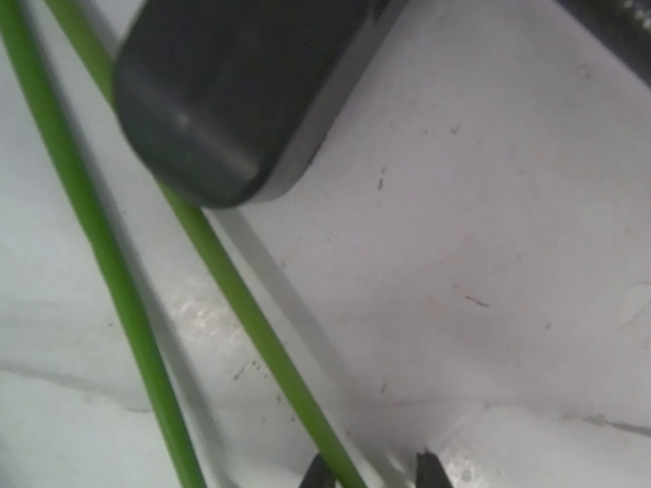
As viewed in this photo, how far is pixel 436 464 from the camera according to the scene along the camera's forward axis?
8.7cm

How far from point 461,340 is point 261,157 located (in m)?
0.06

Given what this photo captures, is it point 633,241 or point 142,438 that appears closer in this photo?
point 633,241

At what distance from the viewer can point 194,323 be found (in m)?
0.09

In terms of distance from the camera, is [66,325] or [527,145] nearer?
[527,145]

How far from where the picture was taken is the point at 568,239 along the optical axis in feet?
0.26

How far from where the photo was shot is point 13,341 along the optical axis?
100 millimetres

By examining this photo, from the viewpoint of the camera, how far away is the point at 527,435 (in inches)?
3.53

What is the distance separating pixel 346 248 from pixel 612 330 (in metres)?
0.07

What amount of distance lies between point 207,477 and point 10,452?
0.05m

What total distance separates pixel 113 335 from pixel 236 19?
0.07 metres

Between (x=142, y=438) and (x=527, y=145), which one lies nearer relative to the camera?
(x=527, y=145)

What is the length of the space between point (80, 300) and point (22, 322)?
1.5 cm

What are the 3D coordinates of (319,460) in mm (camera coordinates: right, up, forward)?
(-1, -46, 88)

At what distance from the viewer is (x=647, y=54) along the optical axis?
0.06 metres

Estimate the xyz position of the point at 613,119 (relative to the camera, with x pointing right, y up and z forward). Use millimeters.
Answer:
(60, 24, 74)

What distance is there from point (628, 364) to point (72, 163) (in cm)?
13.0

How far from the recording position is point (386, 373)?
0.298 ft

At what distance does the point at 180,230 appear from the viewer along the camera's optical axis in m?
0.09

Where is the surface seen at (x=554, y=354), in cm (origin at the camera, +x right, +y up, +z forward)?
(5.4, -2.4, 8.5)

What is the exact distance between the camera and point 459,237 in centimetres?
8.3
